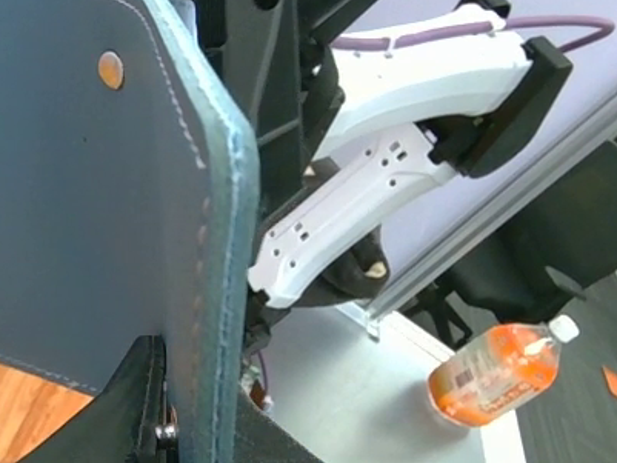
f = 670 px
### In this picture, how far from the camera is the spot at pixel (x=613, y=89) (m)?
About 0.83 m.

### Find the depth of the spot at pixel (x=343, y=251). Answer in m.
Its depth is about 0.62 m.

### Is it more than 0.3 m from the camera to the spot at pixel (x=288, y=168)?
no

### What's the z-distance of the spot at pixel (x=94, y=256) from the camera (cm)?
I'd estimate 14 cm.

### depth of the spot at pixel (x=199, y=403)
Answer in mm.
I'd estimate 78 mm.

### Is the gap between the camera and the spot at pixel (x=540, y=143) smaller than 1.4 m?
yes

